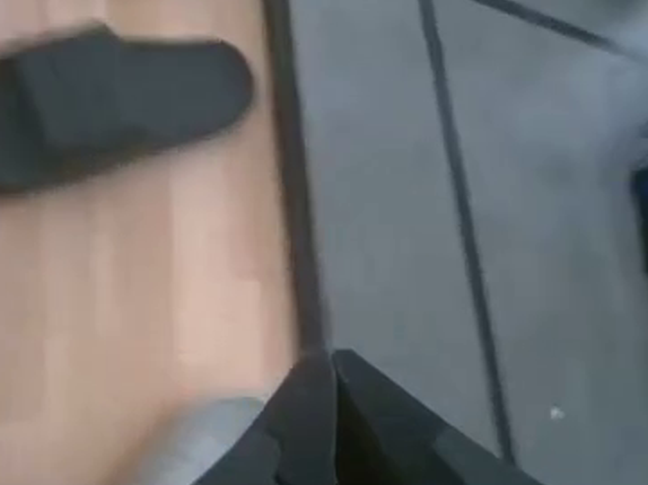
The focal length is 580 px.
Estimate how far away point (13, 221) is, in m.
0.386
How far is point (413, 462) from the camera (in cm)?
6.6
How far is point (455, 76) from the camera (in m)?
2.263
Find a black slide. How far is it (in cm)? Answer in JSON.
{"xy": [87, 99], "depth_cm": 38.2}
